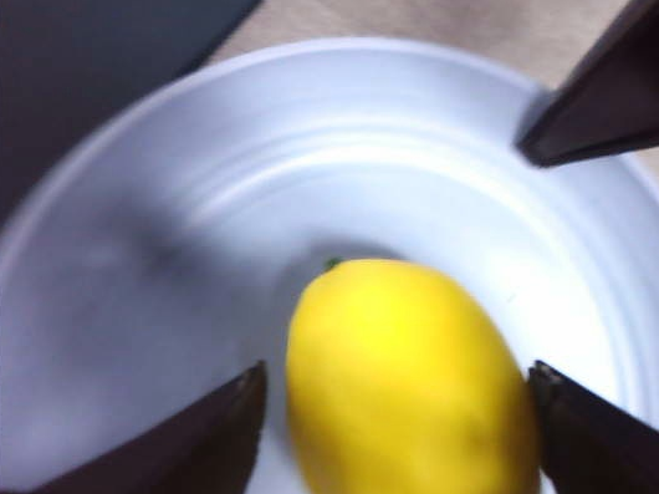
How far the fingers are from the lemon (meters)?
about 0.024 m
